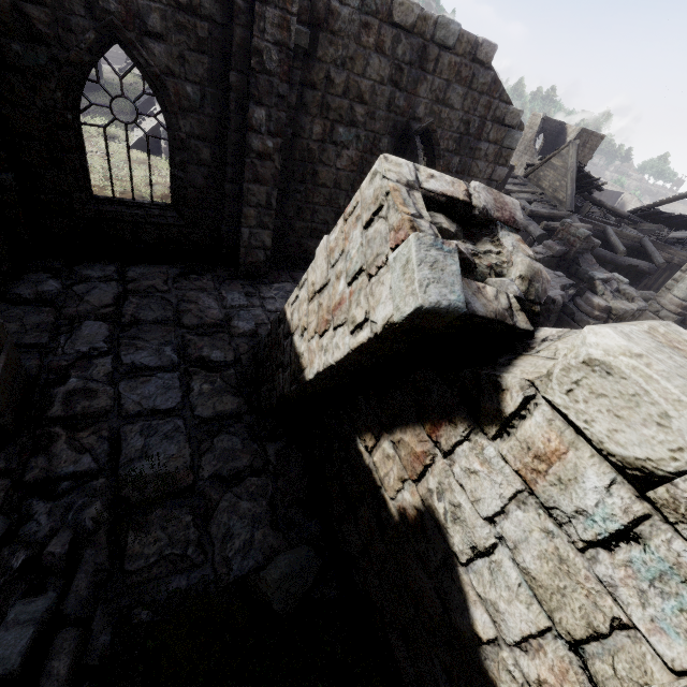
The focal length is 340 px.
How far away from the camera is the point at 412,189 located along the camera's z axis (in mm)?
2404

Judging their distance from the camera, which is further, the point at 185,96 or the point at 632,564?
the point at 185,96

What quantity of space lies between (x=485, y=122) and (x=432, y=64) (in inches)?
95.1

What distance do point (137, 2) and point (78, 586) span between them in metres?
8.24

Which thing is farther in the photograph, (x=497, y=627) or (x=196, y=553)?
(x=196, y=553)

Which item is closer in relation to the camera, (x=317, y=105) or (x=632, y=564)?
(x=632, y=564)

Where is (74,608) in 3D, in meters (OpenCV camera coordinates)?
(-2.62, 2.57, 3.34)

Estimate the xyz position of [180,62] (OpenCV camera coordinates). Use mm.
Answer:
(-2935, -5066, 6199)

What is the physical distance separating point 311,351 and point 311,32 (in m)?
6.86

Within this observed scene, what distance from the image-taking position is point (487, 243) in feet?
8.91

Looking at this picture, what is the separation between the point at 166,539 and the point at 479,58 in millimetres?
11222

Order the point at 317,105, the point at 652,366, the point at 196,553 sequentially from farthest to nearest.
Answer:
the point at 317,105, the point at 196,553, the point at 652,366

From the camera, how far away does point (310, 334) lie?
3.53m

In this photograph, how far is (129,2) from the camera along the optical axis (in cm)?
551

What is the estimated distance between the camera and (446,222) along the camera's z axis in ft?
8.28

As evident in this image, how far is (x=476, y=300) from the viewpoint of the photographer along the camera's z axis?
83.6 inches

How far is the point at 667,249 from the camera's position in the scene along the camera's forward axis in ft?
66.2

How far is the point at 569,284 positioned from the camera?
10.2m

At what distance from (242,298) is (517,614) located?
284 inches

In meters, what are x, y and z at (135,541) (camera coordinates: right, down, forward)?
(-2.38, 2.27, 3.93)

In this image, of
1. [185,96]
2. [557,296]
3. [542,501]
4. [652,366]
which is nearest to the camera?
[652,366]

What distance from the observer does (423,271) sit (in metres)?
1.90

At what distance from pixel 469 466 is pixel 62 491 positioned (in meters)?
4.69
